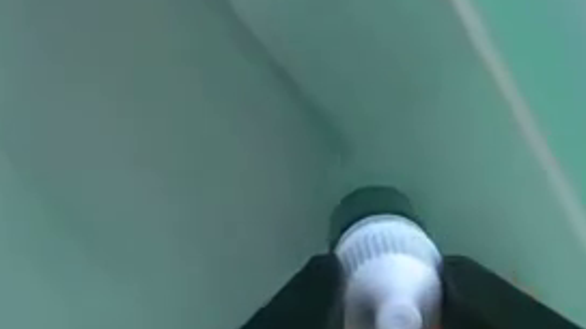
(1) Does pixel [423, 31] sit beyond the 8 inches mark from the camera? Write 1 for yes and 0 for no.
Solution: 0
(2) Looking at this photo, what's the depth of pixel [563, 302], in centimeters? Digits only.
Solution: 15.1
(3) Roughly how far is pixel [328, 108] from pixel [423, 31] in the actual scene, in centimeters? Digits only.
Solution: 2.4
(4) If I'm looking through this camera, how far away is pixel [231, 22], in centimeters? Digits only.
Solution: 13.7
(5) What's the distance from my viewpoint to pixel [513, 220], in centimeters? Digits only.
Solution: 14.6
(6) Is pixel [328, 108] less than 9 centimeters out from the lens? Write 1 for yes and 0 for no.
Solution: 0
